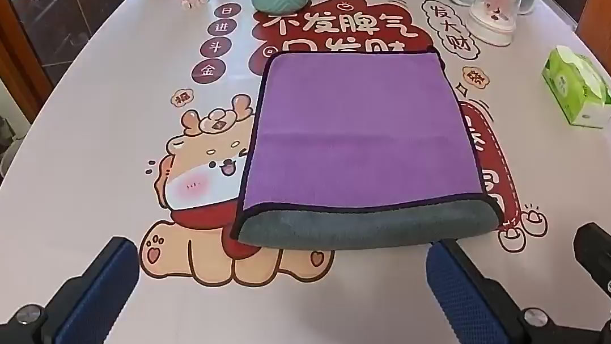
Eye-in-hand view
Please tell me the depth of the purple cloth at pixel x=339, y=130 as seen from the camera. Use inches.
~17.5 inches
